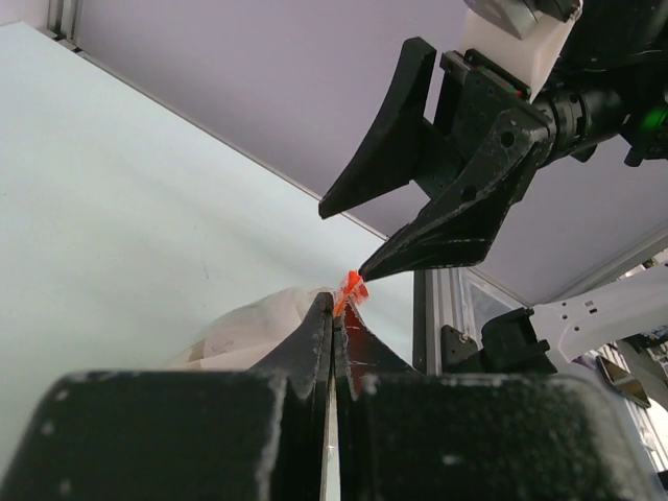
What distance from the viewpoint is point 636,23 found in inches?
8.70

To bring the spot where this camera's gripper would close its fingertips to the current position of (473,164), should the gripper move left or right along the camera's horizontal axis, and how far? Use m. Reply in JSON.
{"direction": "right", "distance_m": 0.075}

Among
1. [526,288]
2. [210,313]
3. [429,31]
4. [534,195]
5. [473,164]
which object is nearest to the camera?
[473,164]

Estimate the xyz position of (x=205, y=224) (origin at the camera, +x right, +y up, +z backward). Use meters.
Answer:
(-0.166, 0.032, -0.519)

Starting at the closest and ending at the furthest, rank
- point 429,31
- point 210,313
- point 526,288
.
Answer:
point 210,313 < point 429,31 < point 526,288

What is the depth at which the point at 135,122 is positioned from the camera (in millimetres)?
572

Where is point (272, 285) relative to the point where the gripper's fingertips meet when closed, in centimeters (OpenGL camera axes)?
(-7.6, -2.7, -36.4)

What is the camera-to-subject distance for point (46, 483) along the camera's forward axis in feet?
0.095

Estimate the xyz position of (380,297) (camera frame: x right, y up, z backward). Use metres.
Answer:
(0.069, -0.074, -0.620)

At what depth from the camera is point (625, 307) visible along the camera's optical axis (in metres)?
0.431

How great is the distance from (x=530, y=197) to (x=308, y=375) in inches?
29.01

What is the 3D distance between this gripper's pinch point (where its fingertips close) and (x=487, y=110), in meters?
0.147

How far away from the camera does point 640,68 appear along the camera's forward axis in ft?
0.787

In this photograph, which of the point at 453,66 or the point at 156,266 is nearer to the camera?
the point at 453,66

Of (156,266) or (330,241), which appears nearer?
(156,266)

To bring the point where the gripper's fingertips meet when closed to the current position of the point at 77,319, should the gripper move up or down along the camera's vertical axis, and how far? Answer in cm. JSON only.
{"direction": "down", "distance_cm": 4.5}

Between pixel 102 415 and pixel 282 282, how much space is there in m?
0.497

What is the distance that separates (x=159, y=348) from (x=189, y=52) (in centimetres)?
49.2

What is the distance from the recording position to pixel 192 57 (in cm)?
65.2

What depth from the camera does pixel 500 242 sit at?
775mm

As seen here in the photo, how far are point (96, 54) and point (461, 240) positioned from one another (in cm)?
70.5

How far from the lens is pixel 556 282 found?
0.816 meters

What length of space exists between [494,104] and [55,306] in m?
0.380

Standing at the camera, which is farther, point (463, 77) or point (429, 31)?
point (429, 31)

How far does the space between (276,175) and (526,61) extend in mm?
513

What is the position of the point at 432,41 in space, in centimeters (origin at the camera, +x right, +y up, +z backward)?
(14.4, 30.6, -59.4)

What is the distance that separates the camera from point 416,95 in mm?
246
